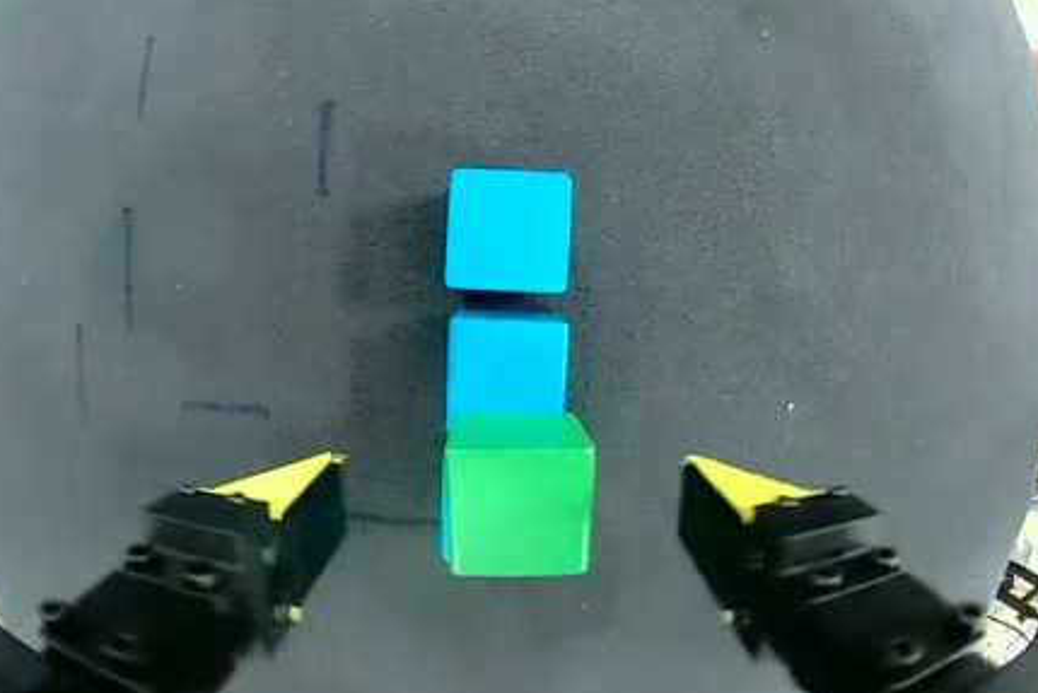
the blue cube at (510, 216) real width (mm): 30
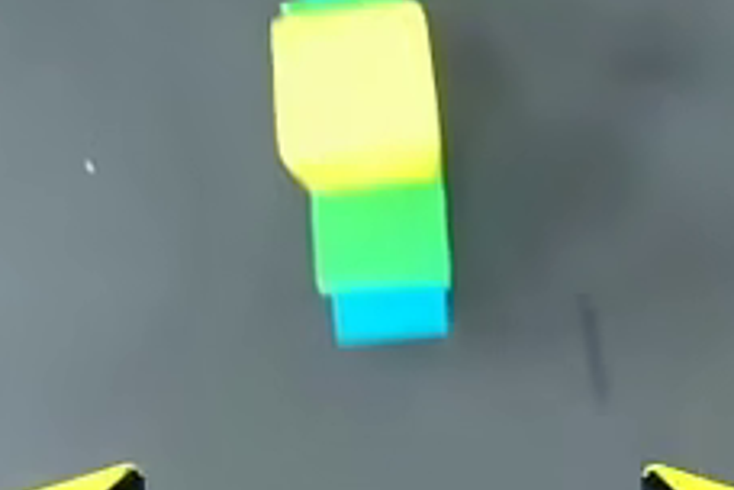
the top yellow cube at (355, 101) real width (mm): 31
